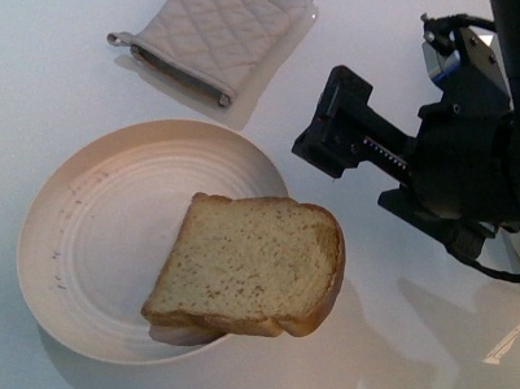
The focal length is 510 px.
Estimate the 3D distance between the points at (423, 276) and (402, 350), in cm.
6.7
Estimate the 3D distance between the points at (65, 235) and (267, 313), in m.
0.201
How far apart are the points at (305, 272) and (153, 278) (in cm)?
12.9
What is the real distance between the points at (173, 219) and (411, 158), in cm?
24.1
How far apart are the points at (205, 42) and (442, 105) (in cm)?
34.6
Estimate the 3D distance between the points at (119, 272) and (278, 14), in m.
0.346
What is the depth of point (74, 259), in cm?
42.8
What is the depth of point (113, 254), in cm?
43.0
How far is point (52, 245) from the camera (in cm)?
43.2
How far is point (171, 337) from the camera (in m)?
0.382
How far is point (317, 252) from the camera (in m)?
0.370
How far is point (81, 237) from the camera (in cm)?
44.1
